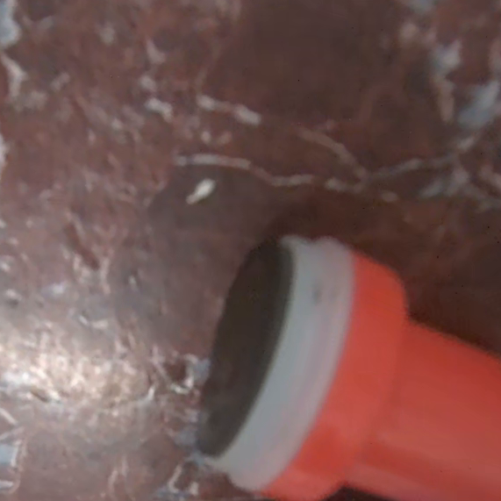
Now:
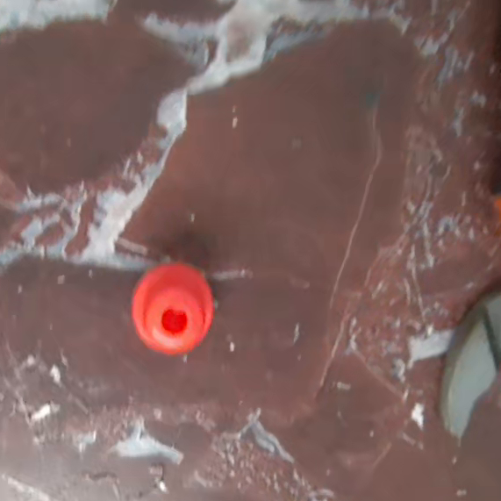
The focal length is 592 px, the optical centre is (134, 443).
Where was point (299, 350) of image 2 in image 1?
out of view
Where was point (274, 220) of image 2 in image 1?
out of view
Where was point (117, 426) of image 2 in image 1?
out of view
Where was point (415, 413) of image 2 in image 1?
out of view
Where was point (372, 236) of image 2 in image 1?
out of view
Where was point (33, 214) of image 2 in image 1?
out of view
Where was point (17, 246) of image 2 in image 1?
out of view
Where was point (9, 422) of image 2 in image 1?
out of view
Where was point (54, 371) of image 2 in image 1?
out of view
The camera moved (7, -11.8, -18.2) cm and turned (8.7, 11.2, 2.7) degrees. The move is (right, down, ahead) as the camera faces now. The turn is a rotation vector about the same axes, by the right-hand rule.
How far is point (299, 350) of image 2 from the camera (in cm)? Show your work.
Match in image 1: out of view, so can't triangulate
Depth by eye ≈ 20.8 cm
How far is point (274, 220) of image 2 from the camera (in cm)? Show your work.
Match in image 1: out of view, so can't triangulate
Depth by eye ≈ 19.5 cm
